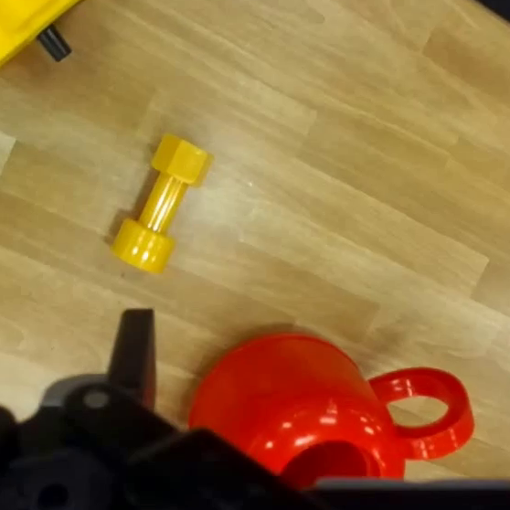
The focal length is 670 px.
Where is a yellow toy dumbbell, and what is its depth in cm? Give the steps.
Position in the image: (143, 246)
Edge pixels: (134, 265), (191, 143)
Size in the image = √((191 - 134)² + (265 - 143)²) = 135 px
Real size ≈ 6.7 cm
Depth = focal length · real size / size in the image = 670 · 6.7 / 135 = 33.3 cm
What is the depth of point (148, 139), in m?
0.35
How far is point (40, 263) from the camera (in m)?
0.35
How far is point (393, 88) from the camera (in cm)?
37.1
